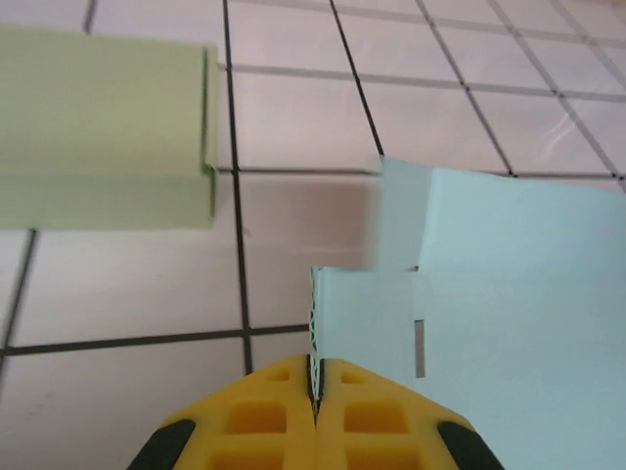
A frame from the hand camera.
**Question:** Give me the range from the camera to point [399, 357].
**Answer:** Approx. 145 mm.

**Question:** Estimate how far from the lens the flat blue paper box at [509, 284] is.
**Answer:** Approx. 182 mm.

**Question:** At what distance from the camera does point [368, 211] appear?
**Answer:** Approx. 237 mm.

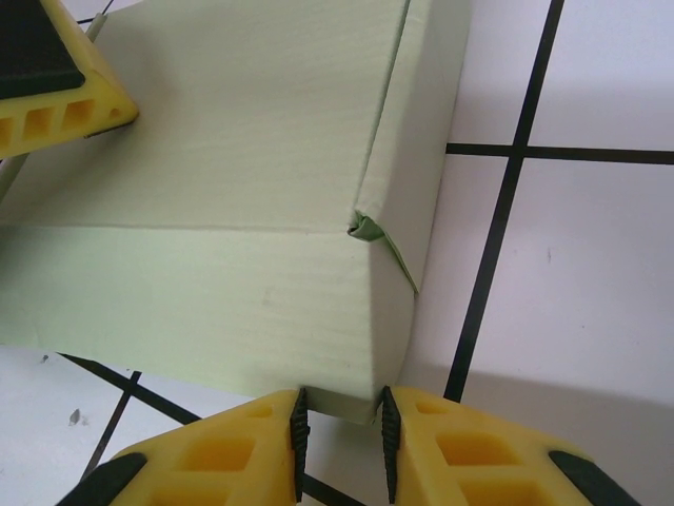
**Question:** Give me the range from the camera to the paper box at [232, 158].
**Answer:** Approx. 105 mm.

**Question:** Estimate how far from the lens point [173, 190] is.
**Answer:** Approx. 109 mm.

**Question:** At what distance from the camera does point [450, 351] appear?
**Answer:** Approx. 101 mm.

